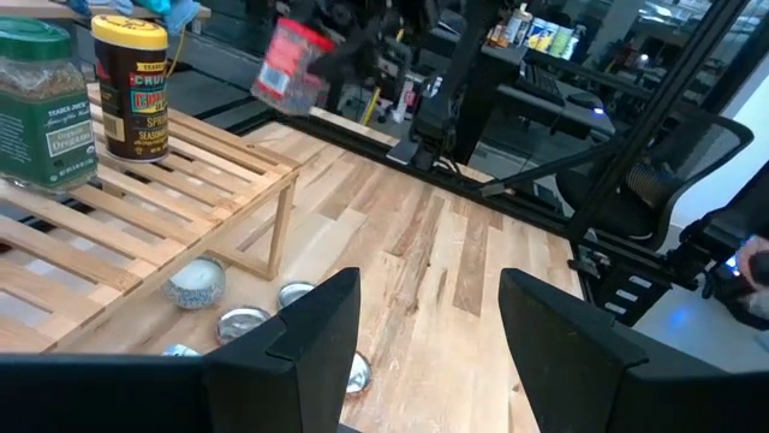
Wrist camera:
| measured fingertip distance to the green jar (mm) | 285 |
